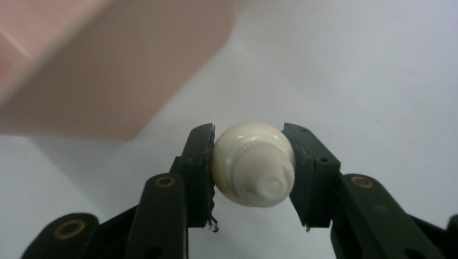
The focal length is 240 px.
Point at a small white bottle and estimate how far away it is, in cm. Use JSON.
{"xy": [253, 162], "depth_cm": 7.7}
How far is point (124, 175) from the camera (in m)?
0.189
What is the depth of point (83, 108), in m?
0.112
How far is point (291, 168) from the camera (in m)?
0.077
